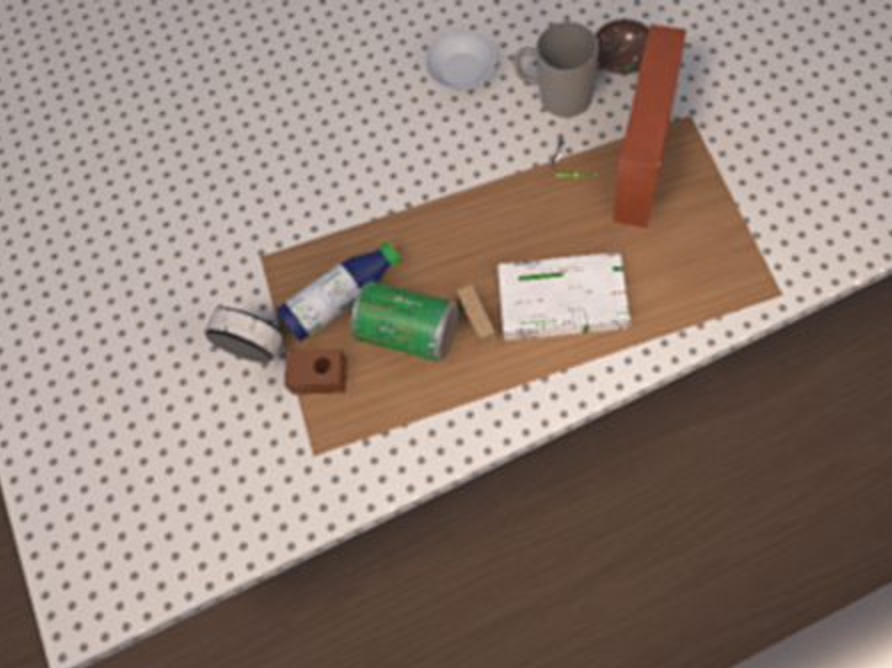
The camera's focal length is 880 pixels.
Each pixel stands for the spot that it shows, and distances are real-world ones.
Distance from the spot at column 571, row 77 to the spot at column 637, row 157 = 7 inches
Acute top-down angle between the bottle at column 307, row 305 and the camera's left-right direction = 37°
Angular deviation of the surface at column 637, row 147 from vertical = 90°
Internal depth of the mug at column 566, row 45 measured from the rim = 4 inches
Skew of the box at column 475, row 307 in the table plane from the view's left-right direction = 67°
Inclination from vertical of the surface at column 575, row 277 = 90°
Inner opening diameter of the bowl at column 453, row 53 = 4 inches
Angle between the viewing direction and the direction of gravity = 24°
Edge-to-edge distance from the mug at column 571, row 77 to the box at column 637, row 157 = 2 inches
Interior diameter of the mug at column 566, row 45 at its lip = 3 inches
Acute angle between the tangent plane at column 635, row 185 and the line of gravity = 0°
